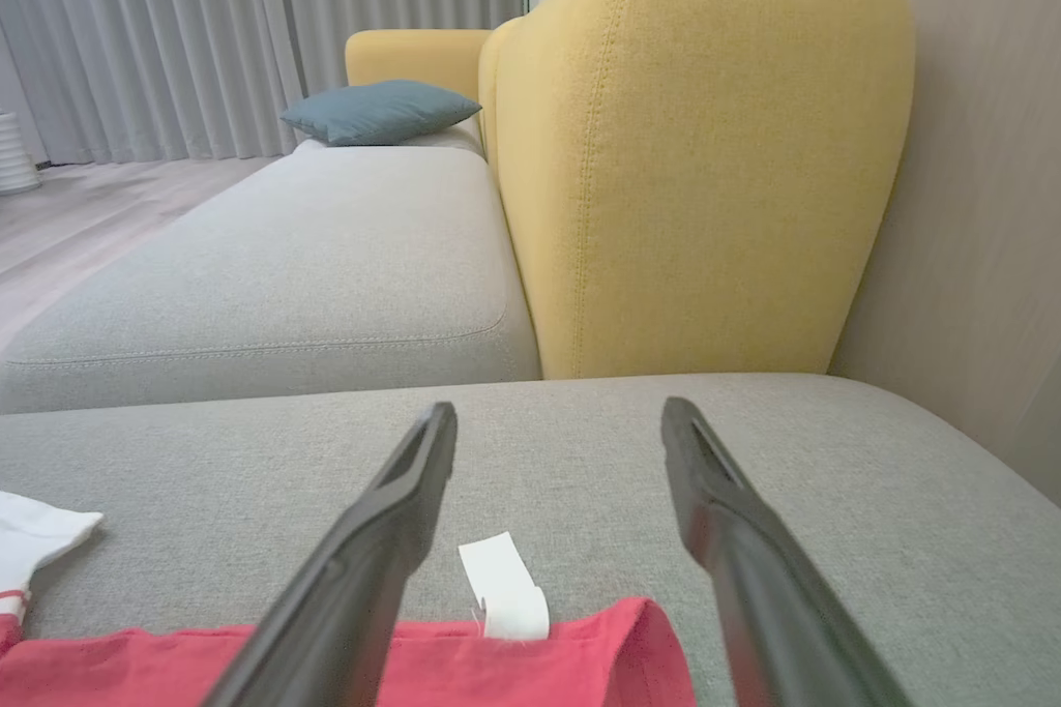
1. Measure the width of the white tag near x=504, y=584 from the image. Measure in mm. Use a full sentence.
A grasp on the white tag near x=504, y=584 requires a jaw opening of about 26 mm.
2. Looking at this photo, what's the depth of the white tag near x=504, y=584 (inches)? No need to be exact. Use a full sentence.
The estimated depth of the white tag near x=504, y=584 from the camera is 9 in.
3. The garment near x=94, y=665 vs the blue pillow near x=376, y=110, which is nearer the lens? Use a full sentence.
Of the garment near x=94, y=665 and the blue pillow near x=376, y=110, the shallower in depth is the garment.
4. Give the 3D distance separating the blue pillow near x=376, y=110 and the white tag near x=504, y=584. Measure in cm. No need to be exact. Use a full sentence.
The 3D distance between the blue pillow near x=376, y=110 and the white tag near x=504, y=584 comes to 155 cm.
